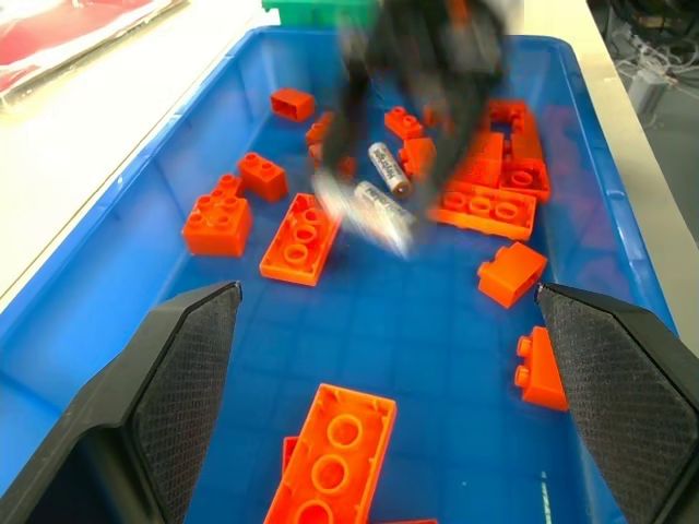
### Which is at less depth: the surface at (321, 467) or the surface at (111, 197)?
surface at (321, 467)

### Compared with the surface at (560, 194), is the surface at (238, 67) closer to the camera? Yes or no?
No

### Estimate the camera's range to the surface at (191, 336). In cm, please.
7.4

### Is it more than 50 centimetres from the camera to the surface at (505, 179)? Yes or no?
No

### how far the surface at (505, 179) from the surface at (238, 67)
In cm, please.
19.6

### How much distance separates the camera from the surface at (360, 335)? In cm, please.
21.0

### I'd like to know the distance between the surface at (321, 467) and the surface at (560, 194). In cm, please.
19.0

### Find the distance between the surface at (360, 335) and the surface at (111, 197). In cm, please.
13.3

